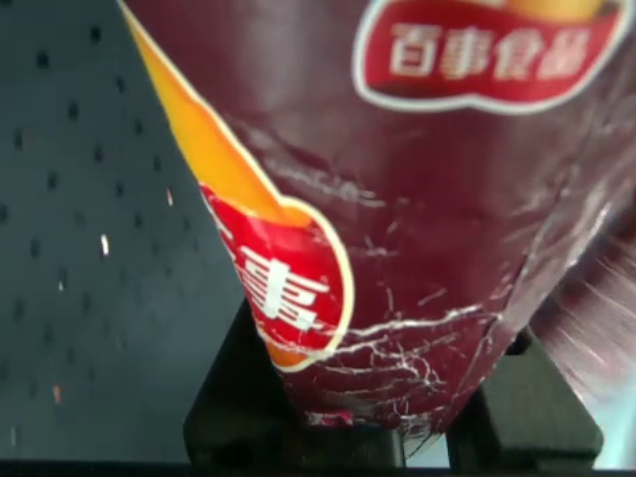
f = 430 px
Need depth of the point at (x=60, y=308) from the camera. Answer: I'd estimate 23.5 centimeters.
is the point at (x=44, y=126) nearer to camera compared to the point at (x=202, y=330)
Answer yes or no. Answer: yes
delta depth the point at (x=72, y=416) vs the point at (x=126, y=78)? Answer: Just about 7.4 centimeters.
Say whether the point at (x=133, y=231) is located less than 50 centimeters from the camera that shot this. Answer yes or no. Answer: yes
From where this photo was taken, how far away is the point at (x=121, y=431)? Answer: It's roughly 31.8 centimeters from the lens.
